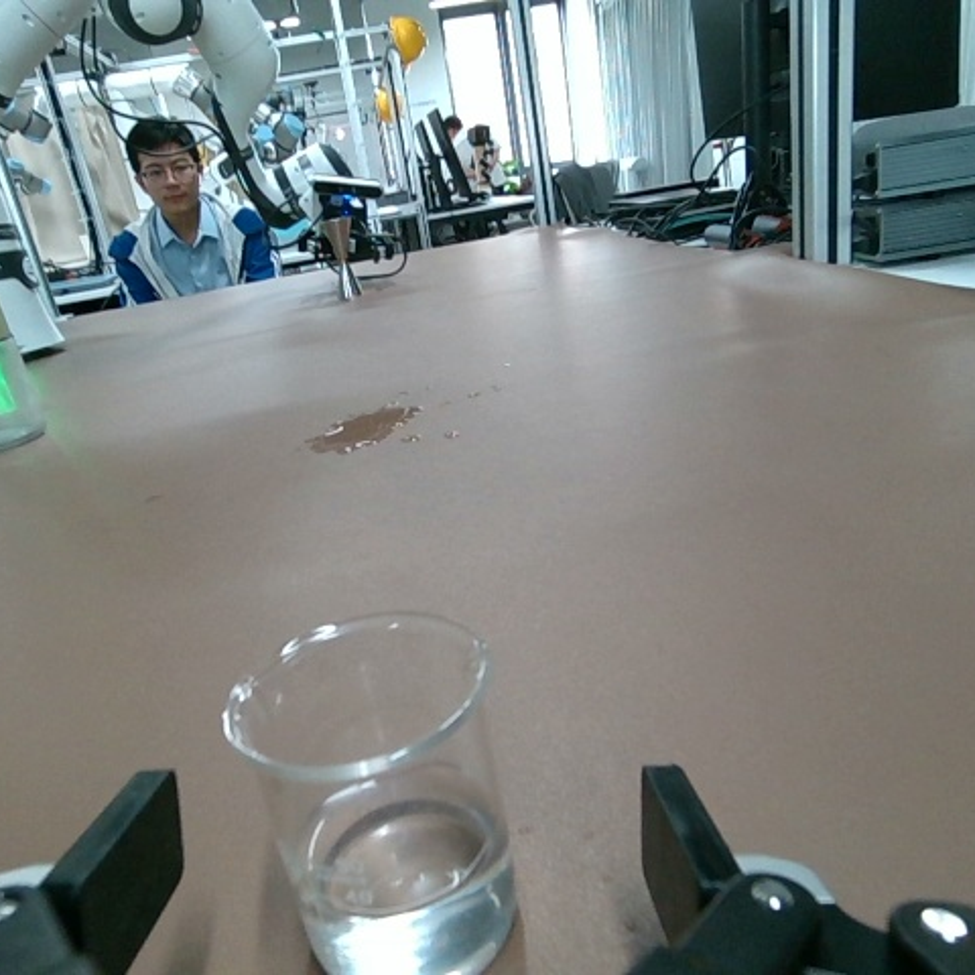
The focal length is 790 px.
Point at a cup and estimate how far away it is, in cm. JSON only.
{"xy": [360, 726], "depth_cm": 18.0}
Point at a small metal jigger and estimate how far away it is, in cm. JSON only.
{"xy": [336, 228], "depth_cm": 121.9}
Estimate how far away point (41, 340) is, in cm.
114.8
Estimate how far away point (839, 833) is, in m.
0.167
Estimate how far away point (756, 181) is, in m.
1.240
